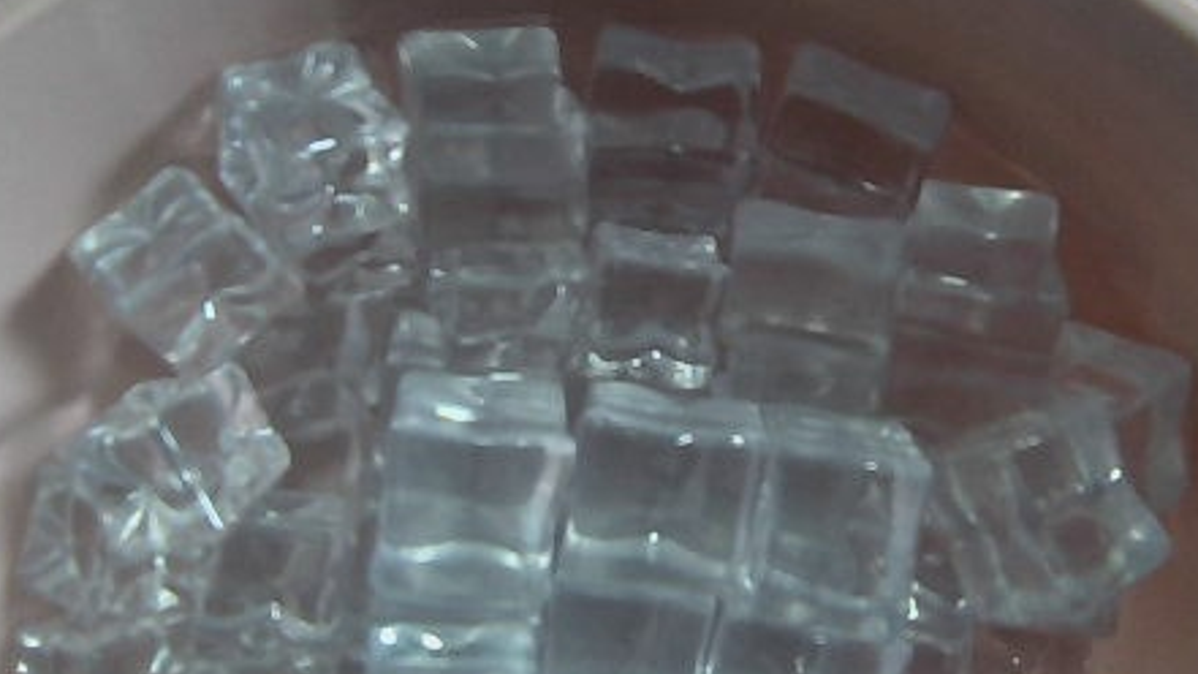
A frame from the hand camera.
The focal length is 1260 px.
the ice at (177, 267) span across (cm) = 2
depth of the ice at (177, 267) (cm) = 16
